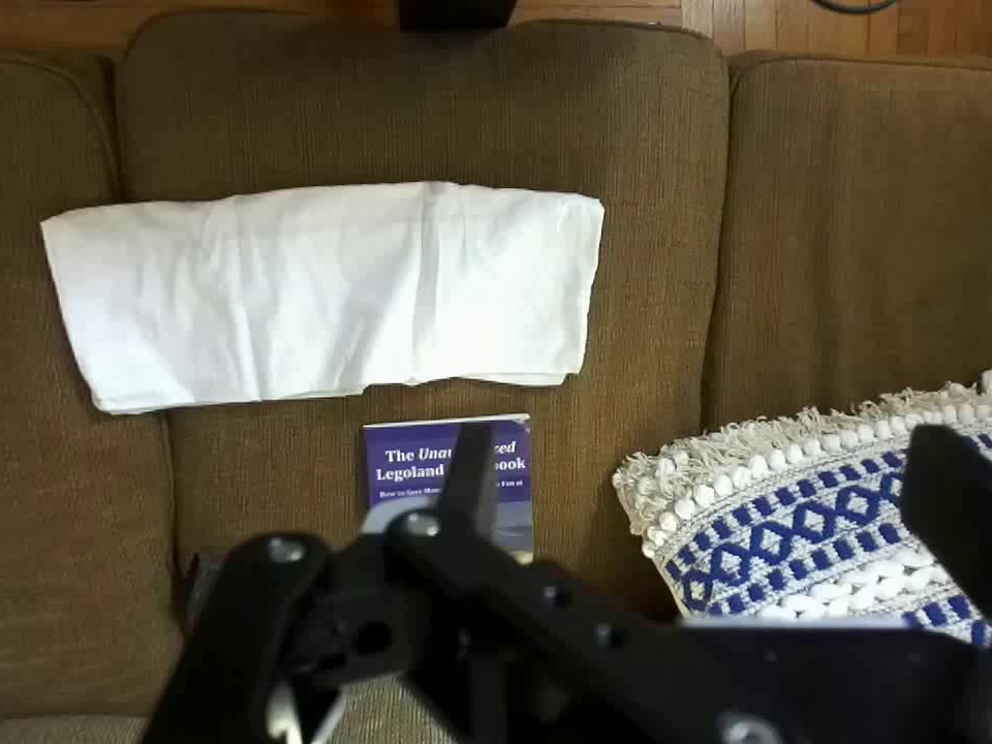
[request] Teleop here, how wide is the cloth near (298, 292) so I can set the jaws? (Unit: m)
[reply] 0.185 metres
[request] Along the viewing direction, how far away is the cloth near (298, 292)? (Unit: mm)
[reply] 665 millimetres
